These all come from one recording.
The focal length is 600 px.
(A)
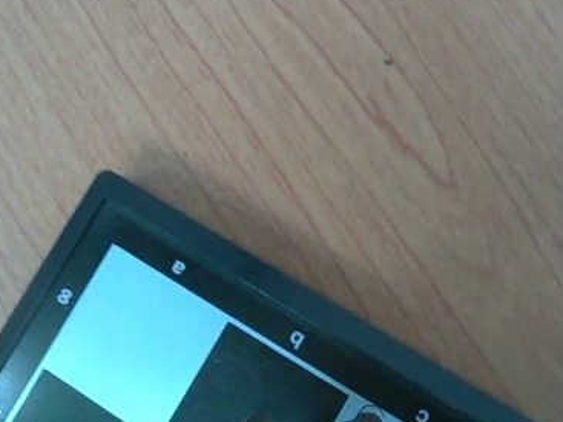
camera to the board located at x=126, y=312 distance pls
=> 0.139 m.
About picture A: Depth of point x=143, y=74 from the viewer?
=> 0.166 m.
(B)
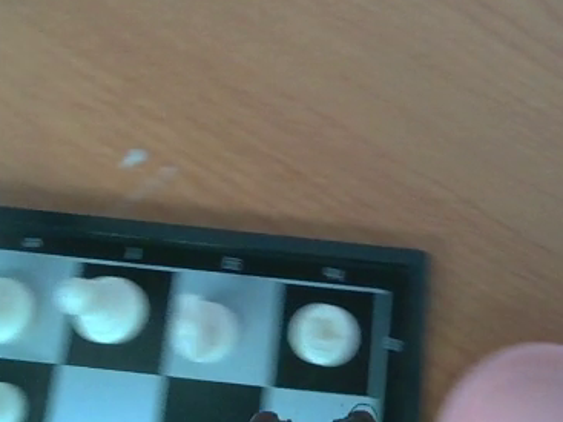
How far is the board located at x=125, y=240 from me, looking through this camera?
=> 0.191 m.
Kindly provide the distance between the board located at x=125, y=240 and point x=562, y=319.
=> 0.146 m.
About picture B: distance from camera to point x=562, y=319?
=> 0.197 m.
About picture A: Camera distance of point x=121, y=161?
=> 0.163 m.
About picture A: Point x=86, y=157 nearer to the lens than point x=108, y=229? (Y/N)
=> N.
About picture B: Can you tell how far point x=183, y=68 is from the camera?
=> 0.224 m.
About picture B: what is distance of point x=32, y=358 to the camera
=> 0.181 m.
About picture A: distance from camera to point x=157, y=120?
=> 0.163 m.
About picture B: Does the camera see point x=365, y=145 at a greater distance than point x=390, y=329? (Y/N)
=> Y.
